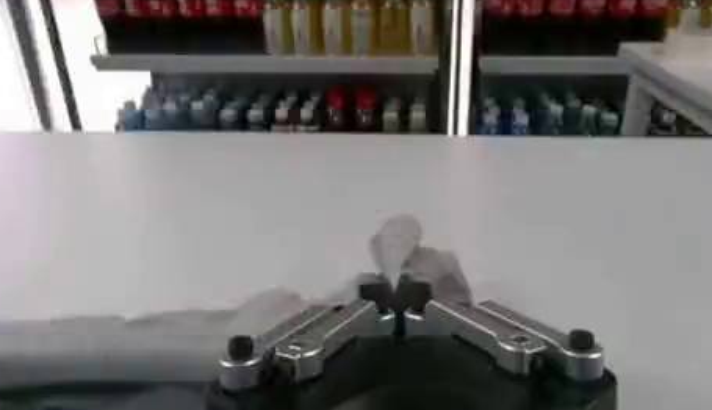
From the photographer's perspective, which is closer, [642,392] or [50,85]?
[642,392]

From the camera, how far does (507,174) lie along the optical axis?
18.20 inches

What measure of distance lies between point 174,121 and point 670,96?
1.153 meters

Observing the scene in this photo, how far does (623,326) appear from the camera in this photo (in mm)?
283

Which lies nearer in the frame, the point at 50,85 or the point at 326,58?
the point at 326,58

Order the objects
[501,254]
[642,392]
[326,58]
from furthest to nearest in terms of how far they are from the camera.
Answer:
[326,58], [501,254], [642,392]

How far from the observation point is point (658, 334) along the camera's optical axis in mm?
276

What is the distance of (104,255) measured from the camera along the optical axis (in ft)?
1.195

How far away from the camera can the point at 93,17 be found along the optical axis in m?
1.979

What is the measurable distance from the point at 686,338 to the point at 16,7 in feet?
7.749

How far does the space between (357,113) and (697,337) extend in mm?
1118

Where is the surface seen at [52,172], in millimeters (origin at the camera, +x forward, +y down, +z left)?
(493, -30, 283)

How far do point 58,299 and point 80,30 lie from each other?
2041 millimetres

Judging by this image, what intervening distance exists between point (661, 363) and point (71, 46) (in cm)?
230.0

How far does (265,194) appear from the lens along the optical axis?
1.440ft

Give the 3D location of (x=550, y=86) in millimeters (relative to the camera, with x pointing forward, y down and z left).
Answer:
(1400, -328, -541)

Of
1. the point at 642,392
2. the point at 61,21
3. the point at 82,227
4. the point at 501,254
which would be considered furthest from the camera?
the point at 61,21

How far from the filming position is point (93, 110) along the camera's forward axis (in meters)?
2.158

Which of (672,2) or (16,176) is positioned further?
(672,2)

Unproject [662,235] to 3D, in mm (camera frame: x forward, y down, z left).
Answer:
(365, 22, -223)

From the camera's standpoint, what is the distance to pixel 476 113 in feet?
3.942

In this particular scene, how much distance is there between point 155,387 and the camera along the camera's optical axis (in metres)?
0.249

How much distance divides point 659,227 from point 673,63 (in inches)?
25.55
